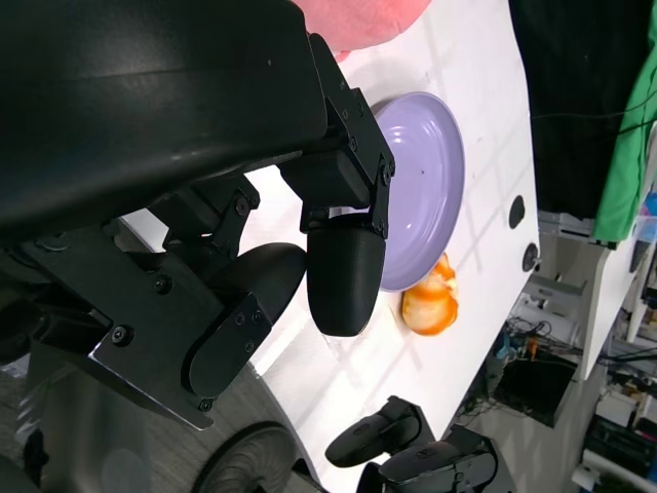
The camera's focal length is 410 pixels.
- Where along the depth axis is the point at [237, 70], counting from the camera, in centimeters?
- 7.6 cm
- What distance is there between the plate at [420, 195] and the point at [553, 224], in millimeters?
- 802 mm
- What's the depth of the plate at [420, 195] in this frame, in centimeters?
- 45.0 cm
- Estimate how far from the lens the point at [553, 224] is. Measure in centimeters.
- 108.3 cm
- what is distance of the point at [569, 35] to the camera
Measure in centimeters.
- 76.3 cm
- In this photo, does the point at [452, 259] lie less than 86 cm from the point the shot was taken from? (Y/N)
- Y
